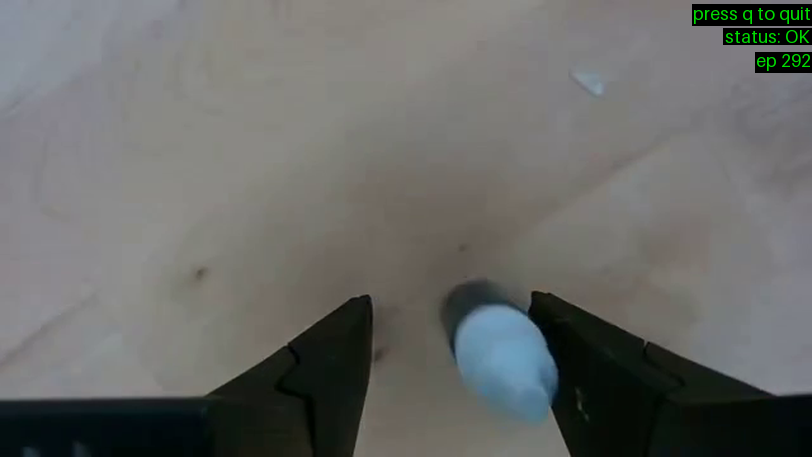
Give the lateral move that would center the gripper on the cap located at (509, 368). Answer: right 0.8 cm
